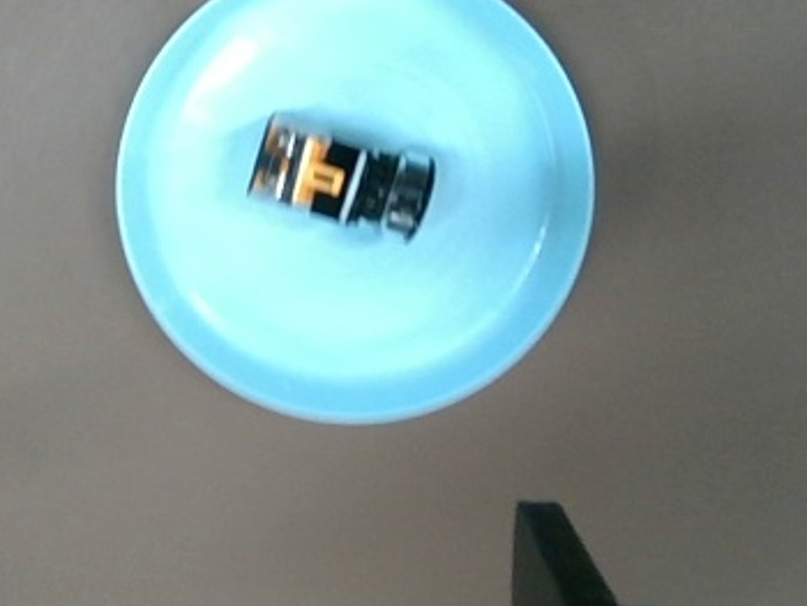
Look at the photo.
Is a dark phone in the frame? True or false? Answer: false
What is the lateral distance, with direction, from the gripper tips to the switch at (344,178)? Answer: right by 2.4 centimetres
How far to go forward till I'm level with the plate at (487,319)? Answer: 20.2 centimetres
